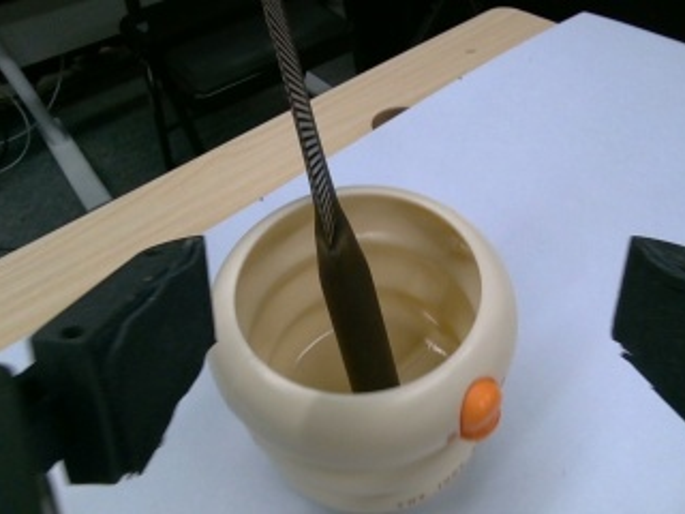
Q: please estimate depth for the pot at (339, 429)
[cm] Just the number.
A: 12.5
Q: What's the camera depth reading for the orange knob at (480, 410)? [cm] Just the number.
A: 12.6
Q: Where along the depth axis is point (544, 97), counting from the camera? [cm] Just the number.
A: 36.7
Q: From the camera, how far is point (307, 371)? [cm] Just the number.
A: 20.8
